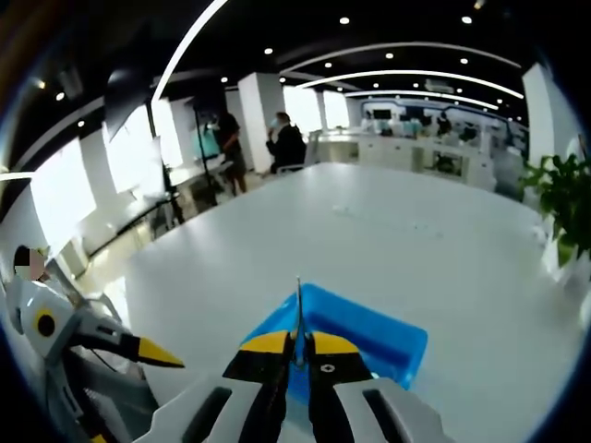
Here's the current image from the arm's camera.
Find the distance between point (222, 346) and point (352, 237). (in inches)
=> 13.2 inches
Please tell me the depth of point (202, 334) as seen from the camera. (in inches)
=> 9.9 inches
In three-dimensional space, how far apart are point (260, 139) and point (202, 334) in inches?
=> 143.8 inches
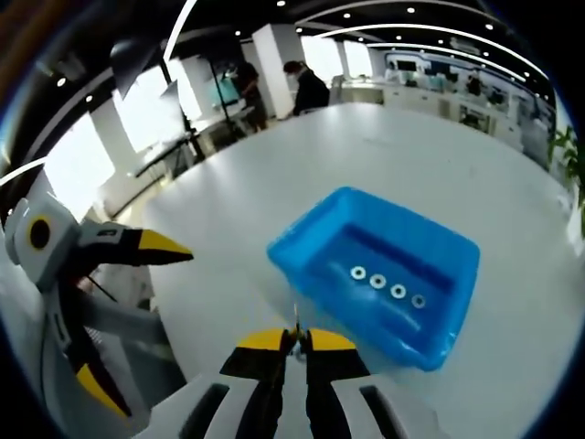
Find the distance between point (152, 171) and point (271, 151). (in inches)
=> 146.1 inches
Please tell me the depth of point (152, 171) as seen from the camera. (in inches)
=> 112.8 inches
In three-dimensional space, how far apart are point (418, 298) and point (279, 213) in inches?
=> 8.8 inches
